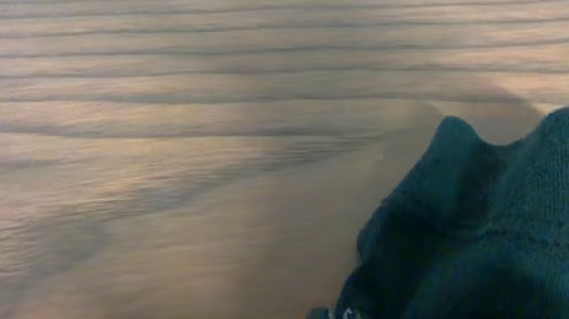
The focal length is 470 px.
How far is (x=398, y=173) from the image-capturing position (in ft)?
0.377

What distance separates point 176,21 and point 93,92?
0.031m

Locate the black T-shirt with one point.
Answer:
[555,238]

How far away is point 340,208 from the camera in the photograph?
112 millimetres

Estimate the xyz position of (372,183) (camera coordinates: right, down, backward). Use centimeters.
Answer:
(2.2, 0.6, -11.4)

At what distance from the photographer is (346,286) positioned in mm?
103

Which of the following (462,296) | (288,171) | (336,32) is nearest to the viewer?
(462,296)

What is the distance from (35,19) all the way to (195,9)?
4.5 centimetres

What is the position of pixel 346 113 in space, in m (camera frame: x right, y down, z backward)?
(0.017, -0.012, -0.124)

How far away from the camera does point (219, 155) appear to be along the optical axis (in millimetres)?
120

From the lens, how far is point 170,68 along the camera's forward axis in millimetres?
134

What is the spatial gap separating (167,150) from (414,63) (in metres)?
0.071

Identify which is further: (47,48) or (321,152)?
(47,48)

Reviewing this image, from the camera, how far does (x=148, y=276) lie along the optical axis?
0.107 meters

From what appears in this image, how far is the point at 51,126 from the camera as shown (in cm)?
12.7

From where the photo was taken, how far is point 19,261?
110 millimetres

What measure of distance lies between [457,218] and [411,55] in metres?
0.050

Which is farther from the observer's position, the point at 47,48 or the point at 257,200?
the point at 47,48
